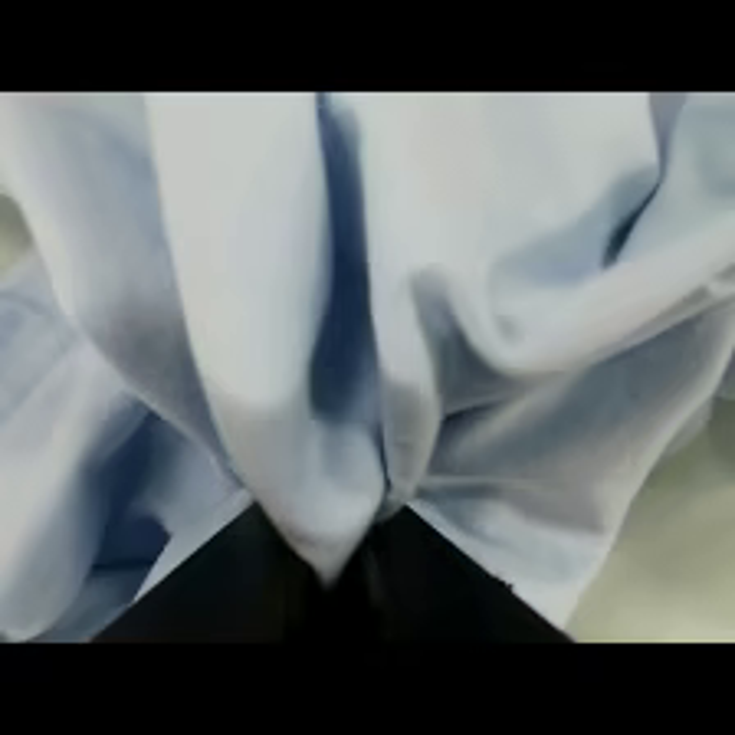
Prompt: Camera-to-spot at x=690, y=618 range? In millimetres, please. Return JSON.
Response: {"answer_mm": 189}

